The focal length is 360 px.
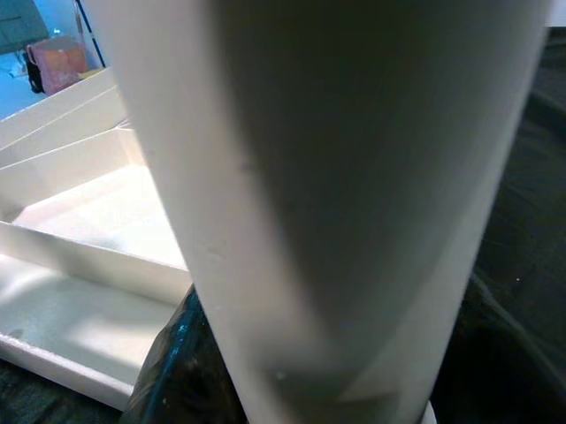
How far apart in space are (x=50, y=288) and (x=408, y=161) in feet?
0.777

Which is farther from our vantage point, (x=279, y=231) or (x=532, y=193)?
(x=532, y=193)

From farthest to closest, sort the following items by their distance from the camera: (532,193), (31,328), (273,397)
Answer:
(532,193), (31,328), (273,397)

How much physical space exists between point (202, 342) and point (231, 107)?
3.9cm

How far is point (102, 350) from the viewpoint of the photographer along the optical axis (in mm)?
194

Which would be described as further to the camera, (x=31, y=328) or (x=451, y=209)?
(x=31, y=328)

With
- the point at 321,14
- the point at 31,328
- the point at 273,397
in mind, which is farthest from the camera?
the point at 31,328

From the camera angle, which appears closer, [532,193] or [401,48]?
[401,48]

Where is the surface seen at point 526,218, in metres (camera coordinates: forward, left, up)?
(0.282, -0.194, -0.008)

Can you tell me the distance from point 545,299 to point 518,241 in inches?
2.13

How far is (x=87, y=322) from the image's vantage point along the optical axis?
0.203m

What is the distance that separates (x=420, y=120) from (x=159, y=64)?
35 mm

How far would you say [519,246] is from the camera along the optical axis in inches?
9.96

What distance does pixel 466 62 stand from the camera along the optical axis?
44 millimetres

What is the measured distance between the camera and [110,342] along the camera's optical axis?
198mm

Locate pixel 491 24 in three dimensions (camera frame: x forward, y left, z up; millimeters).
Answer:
(43, -25, 22)

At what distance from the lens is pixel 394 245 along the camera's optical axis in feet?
0.177

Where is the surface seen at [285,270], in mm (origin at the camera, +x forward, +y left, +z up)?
(55, 0, -10)

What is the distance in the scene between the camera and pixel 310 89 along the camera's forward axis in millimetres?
43

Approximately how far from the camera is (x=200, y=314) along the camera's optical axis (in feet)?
0.209

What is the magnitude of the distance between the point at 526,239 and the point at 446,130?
26.6cm

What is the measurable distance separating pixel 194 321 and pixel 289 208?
0.093 feet

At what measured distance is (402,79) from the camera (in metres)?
0.043
